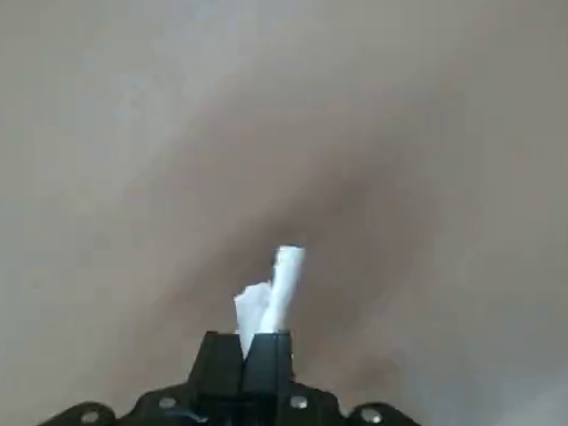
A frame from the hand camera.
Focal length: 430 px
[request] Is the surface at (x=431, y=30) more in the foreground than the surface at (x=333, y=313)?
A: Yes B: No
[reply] A
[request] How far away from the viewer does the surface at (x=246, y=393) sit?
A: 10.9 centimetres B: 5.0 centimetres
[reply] A
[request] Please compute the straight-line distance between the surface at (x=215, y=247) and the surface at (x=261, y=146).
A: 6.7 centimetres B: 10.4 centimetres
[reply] A
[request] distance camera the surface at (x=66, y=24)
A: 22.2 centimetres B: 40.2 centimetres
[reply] A
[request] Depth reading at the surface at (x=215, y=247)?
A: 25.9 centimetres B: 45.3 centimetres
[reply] A
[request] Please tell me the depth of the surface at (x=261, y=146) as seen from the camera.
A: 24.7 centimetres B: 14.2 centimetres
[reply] A
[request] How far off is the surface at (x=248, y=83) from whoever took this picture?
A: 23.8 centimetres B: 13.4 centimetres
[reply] A
